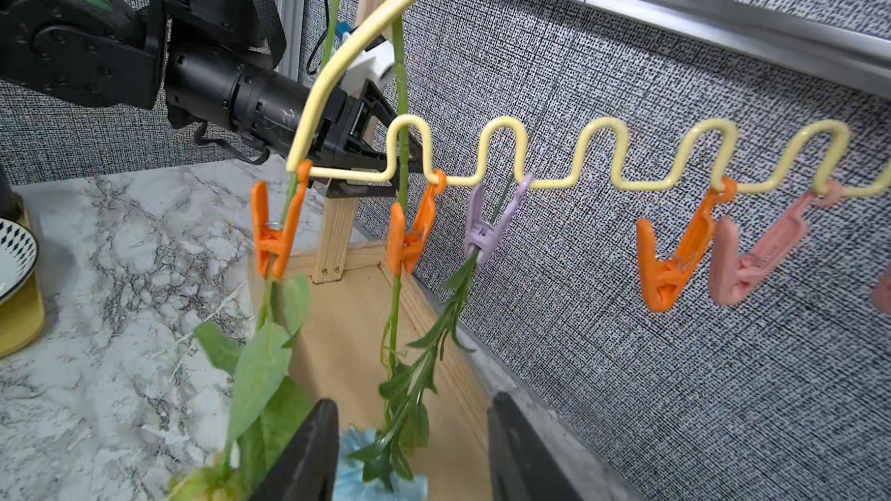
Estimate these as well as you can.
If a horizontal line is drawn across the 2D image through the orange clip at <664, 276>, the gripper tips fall below it.
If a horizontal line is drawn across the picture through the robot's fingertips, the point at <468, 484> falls below it.
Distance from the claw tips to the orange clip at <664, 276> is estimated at 16.7 centimetres.
